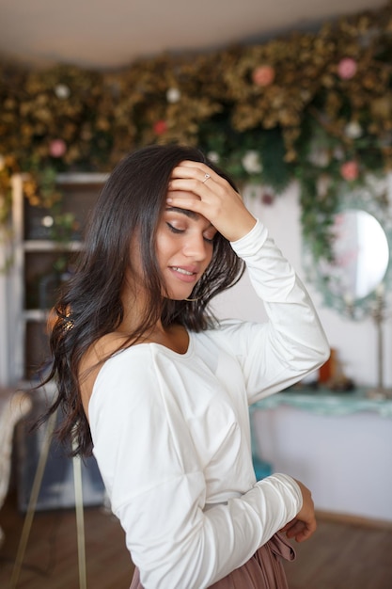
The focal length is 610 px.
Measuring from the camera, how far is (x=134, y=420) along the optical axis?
86 cm

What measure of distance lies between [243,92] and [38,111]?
4.14 ft

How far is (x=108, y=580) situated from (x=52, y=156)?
8.12 feet

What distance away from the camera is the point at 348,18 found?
3213 millimetres

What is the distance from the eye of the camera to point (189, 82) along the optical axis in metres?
3.53

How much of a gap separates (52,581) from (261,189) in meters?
2.38

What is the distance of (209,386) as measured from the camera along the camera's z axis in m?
1.00

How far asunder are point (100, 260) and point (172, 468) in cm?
37

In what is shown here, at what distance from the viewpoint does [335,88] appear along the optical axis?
329 cm

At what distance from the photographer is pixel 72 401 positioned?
1109mm

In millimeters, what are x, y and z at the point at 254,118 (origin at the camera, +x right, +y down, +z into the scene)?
(319, -966, 3326)

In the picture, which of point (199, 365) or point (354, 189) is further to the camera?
point (354, 189)

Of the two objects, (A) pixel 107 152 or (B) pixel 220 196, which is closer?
(B) pixel 220 196

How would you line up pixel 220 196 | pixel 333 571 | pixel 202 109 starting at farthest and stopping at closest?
pixel 202 109
pixel 333 571
pixel 220 196

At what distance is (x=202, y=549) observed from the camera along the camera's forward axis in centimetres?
85

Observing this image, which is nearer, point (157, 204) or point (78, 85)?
point (157, 204)

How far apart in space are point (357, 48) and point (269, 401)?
6.30 ft

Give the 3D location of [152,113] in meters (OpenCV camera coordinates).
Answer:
(-0.26, -1.09, 3.66)

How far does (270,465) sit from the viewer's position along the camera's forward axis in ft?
11.3

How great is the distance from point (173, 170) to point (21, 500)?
122 inches

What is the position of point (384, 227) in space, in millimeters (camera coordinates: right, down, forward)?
(1068, -380, 3430)

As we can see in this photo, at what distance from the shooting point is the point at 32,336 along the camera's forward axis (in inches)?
153

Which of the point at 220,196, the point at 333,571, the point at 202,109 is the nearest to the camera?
the point at 220,196
